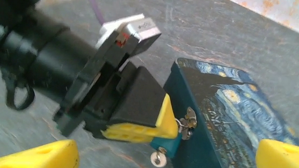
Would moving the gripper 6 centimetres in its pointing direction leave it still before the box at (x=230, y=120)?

yes

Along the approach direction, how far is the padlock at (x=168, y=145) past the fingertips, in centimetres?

7.7 centimetres

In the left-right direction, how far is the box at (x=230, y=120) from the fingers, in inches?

right by 2.6 inches

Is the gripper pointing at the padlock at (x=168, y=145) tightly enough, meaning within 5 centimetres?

no

